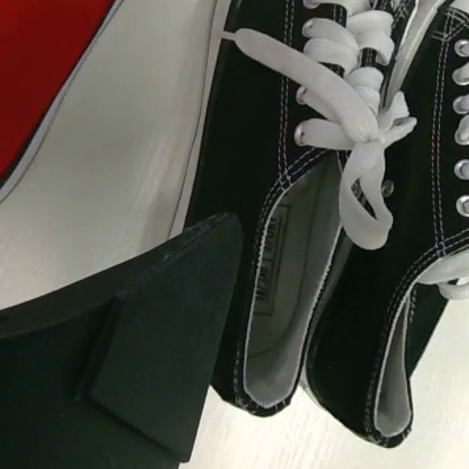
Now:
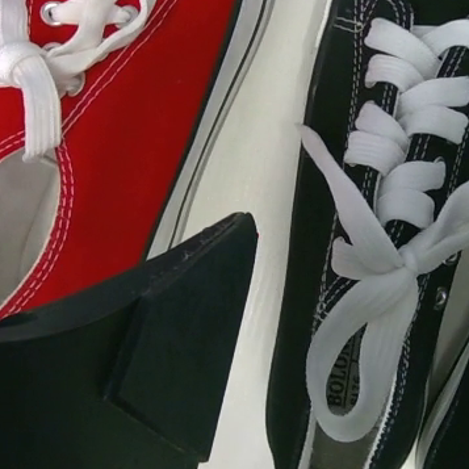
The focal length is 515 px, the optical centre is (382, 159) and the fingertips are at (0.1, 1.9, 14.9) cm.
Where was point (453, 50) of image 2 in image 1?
out of view
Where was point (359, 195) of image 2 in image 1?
[344, 82]
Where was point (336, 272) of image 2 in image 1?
[312, 144]
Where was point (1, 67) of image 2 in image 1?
out of view
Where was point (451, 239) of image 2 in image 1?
[395, 130]
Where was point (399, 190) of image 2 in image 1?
[364, 87]
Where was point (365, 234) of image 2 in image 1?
[356, 112]
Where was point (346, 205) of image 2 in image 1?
[333, 91]
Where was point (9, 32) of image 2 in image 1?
out of view
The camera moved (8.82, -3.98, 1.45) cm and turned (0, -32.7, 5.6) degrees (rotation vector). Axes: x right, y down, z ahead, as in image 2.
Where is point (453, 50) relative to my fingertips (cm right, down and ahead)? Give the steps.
In image 1: out of view, so can't triangulate
Depth by eye ≈ 17.1 cm
Right of the camera = (x - centre x) * depth / focal length = (453 - 382) * 17.1 / 515 = 2.4 cm
Down from the camera = (y - centre y) * depth / focal length = (50 - 159) * 17.1 / 515 = -3.6 cm
Offset = (right, down, depth) - fingertips = (2.4, -3.6, 17.1) - (0.1, 1.9, 14.9) = (2.3, -5.5, 2.2) cm
Between the fingers? no
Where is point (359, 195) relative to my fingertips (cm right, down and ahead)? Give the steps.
In image 1: (344, 82)
Lens distortion: small
Without the rotation = (344, 82) rotated by (0, 32.7, -5.6) degrees = (652, 61)
Disparity in x = 652 - 359 = 293 px
Pixels from centre = 652 - 382 = 270 px
Depth = (focal length * move right - pixels from centre * move ahead) / disparity = (515 * 8.82 - 270 * 1.45) / 293 = (4542.3 - 391.5) / 293 = 4150.8 / 293 = 14.2 cm
Right of the camera = (x - centre x) * depth / focal length = (359 - 382) * 14.2 / 515 = -0.6 cm
Down from the camera = (y - centre y) * depth / focal length = (195 - 159) * 14.2 / 515 = 1.0 cm
Offset = (right, down, depth) - fingertips = (-0.6, 1.0, 14.2) - (0.1, 1.9, 14.9) = (-0.7, -0.9, -0.7) cm
Between the fingers? maybe
